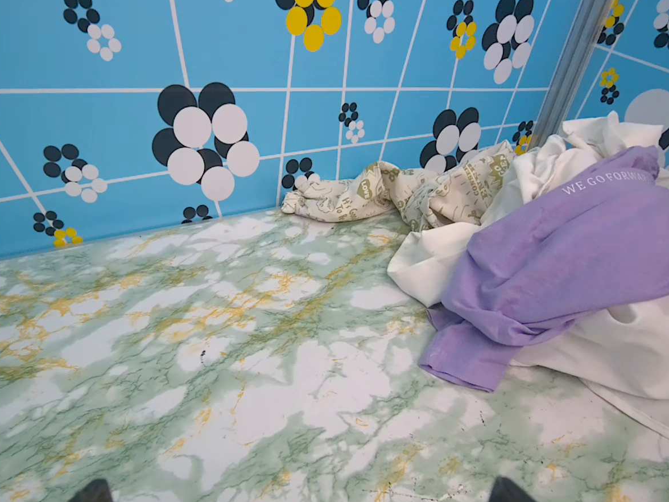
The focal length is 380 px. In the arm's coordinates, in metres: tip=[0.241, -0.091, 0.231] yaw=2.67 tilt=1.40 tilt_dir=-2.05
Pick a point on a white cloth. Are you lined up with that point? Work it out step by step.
White cloth: pixel (644, 353)
Where the gripper would land if lowered vertically: below the picture
Error right in the picture ≈ 0.320 m
Error up in the picture ≈ 0.190 m
Picture right, in the arm's axes = (cos(yaw), sin(yaw)) = (cos(2.67), sin(2.67)) = (-0.891, 0.454)
Picture up, in the arm's axes = (-sin(yaw), cos(yaw)) = (-0.454, -0.891)
Move = error right × picture right + error up × picture up = 0.320 × (-0.891, 0.454) + 0.190 × (-0.454, -0.891) = (-0.371, -0.024) m
Goal = tip + move = (0.241, -0.091) + (-0.371, -0.024) = (-0.130, -0.115) m
Distance to move = √((-0.371)² + (-0.024)²) = 0.372 m
Lined up (within 0.02 m)? 0.372 ≥ 0.02, so no
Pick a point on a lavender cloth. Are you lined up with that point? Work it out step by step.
Lavender cloth: pixel (606, 244)
Where the gripper would land if lowered vertically: below the picture
Error right in the picture ≈ 0.291 m
Error up in the picture ≈ 0.253 m
Picture right, in the arm's axes = (cos(yaw), sin(yaw)) = (cos(2.67), sin(2.67)) = (-0.891, 0.454)
Picture up, in the arm's axes = (-sin(yaw), cos(yaw)) = (-0.454, -0.891)
Move = error right × picture right + error up × picture up = 0.291 × (-0.891, 0.454) + 0.253 × (-0.454, -0.891) = (-0.374, -0.093) m
Goal = tip + move = (0.241, -0.091) + (-0.374, -0.093) = (-0.133, -0.184) m
Distance to move = √((-0.374)² + (-0.093)²) = 0.385 m
Lined up (within 0.02 m)? 0.385 ≥ 0.02, so no
